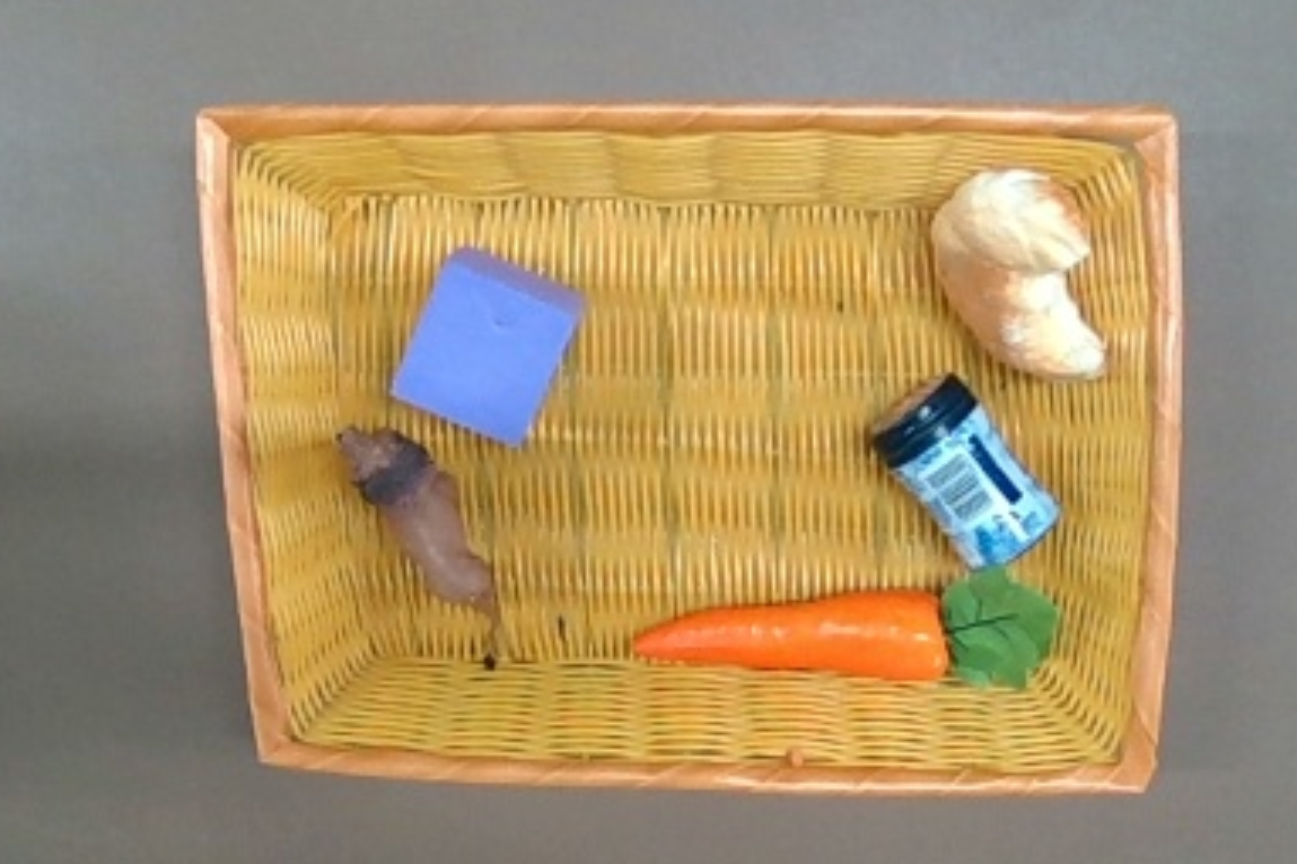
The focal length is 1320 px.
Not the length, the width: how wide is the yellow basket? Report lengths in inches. 16 inches.
